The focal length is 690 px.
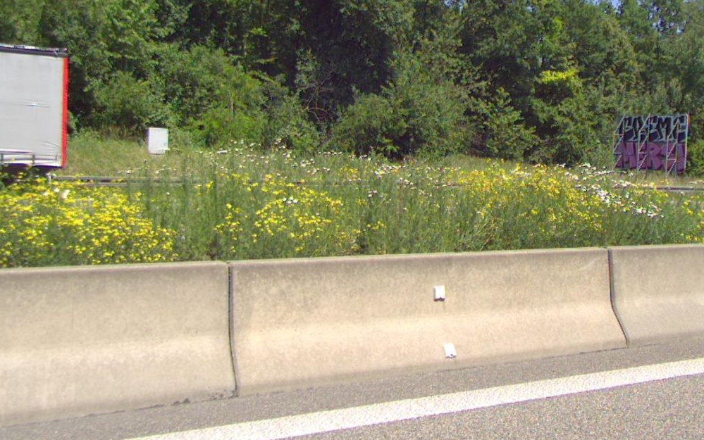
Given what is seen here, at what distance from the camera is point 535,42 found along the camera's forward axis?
1816 inches

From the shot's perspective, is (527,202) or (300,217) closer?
(300,217)

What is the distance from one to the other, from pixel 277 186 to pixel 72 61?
1411cm

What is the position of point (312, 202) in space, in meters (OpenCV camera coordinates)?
(-0.33, -0.14, 5.72)

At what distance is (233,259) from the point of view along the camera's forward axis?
189 inches

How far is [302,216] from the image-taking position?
19.2 feet

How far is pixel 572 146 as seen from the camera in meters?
48.8

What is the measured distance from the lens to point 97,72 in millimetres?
18206

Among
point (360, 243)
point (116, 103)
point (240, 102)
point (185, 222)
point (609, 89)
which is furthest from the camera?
point (609, 89)

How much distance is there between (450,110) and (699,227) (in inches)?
1182

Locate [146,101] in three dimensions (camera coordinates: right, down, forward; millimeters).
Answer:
(-8656, -4829, 28983)

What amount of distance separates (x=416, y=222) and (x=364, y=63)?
31.7 meters

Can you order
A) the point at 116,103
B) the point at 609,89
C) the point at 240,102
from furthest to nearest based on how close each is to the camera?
1. the point at 609,89
2. the point at 240,102
3. the point at 116,103

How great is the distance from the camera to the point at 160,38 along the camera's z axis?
33837 mm

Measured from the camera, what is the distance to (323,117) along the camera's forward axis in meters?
35.6

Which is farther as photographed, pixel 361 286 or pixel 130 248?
pixel 361 286

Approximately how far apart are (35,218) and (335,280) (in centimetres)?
208

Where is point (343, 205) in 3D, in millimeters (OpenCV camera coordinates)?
(-78, -129, 6075)

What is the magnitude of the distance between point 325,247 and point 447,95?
1531 inches

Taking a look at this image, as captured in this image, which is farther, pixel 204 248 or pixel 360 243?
pixel 360 243

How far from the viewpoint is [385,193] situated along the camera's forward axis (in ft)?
20.4

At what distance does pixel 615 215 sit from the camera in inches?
279

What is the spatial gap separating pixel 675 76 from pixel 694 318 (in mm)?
51769
